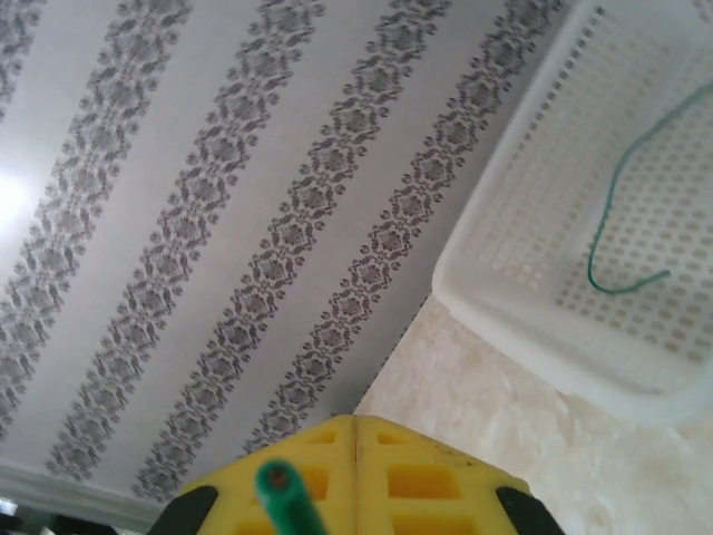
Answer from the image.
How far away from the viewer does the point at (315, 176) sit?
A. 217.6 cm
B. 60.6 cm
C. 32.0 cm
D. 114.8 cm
B.
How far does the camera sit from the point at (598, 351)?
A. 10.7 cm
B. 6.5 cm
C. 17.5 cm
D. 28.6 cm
D.
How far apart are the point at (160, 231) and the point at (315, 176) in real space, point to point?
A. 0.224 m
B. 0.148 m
A.
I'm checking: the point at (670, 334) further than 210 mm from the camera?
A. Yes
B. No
A.
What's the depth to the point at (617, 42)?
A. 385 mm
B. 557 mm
A.
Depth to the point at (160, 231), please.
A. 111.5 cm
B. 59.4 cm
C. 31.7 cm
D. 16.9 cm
B.
